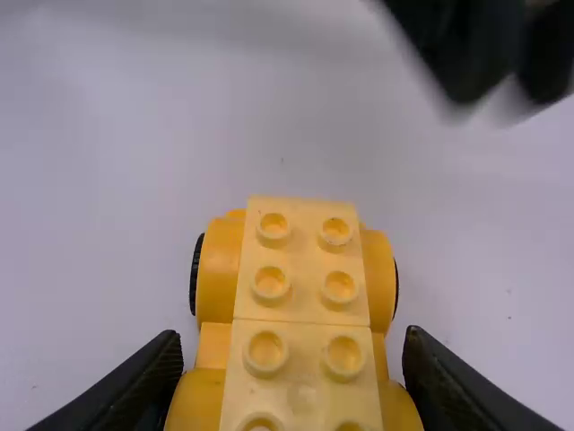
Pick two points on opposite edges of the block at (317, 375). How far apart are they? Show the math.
Real span ≈ 3.1 cm
Edges: (226, 375), (376, 375)
Span in pixels = 376 − 226 = 150 px
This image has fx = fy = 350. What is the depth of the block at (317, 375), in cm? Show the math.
Depth = focal length × real span ÷ span in pixels = 350 × 3.1 ÷ 150 = 7.2 cm
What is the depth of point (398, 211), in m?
0.158
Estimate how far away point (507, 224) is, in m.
0.159
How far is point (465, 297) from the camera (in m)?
0.134
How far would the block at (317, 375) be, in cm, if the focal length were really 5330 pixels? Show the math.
Depth = focal length × real span ÷ span in pixels = 5330 × 3.1 ÷ 150 = 110.2 cm
